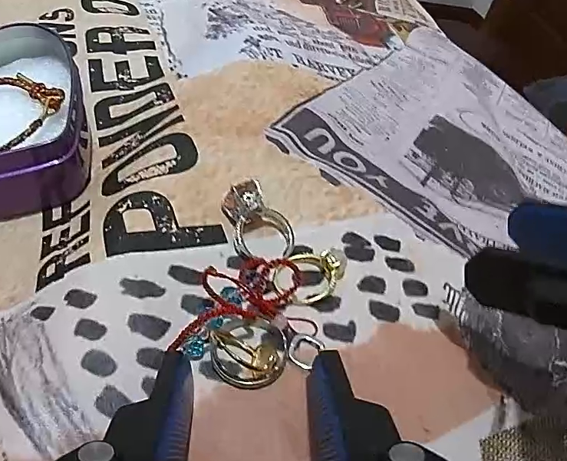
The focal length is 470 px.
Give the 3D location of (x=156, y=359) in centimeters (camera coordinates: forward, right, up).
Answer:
(12.6, -3.5, -3.6)

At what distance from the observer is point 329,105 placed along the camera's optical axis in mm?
241

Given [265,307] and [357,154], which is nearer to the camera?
[265,307]

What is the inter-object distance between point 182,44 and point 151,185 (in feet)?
0.47

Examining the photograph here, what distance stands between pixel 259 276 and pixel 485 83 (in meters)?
0.30

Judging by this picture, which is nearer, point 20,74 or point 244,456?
point 244,456

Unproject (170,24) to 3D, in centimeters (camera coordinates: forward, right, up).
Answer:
(28.9, -7.4, 13.9)

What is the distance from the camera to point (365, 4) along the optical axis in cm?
50.4

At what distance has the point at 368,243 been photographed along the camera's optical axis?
0.566 ft

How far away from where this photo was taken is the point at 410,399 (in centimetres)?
13.0

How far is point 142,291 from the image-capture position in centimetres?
13.8

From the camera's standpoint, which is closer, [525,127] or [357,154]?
[357,154]

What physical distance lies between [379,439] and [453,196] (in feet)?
0.59

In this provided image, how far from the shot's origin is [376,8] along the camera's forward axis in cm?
50.3

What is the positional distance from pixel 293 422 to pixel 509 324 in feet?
0.30

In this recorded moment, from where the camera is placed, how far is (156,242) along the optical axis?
151 mm

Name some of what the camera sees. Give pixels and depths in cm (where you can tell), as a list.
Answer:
- red cord bracelet [245, 298]
- silver stone ring [255, 215]
- gold pendant ring [249, 360]
- printed bedspread [222, 107]: 20.5 cm

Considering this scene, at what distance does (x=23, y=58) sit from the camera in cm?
19.6
